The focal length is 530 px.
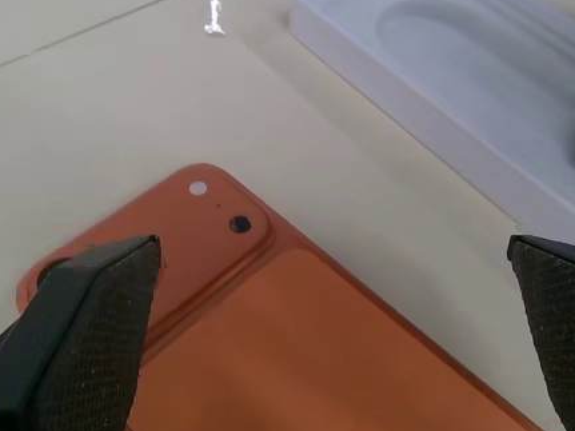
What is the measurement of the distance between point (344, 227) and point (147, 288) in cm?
9.3

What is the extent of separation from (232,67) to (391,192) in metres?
0.089

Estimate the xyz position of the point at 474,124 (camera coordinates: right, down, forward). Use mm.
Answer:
(75, -36, 209)

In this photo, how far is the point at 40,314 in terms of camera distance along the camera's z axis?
66 mm

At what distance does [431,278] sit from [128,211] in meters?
0.098

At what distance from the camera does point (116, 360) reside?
79 millimetres

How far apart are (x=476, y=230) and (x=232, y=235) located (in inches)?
3.33

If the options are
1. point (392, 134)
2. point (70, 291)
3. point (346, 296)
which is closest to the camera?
point (70, 291)

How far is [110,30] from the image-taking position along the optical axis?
23.1 cm

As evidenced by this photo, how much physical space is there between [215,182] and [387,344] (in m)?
0.076

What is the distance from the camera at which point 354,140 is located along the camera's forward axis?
20.4 centimetres

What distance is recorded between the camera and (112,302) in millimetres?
78

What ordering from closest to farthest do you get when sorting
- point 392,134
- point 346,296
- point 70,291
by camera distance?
point 70,291 < point 346,296 < point 392,134

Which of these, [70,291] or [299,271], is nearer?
[70,291]

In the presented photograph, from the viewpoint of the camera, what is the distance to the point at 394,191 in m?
0.191

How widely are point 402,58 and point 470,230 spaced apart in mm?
90

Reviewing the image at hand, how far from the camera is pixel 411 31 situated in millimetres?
242

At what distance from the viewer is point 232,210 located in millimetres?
168

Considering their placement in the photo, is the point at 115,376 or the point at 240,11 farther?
the point at 240,11

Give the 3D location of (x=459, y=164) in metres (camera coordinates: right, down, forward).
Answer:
(0.064, -0.019, 0.195)

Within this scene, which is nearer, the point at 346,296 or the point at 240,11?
the point at 346,296

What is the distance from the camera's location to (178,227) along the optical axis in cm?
16.3

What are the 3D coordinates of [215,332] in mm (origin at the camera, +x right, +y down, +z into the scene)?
(-19, 31, 141)
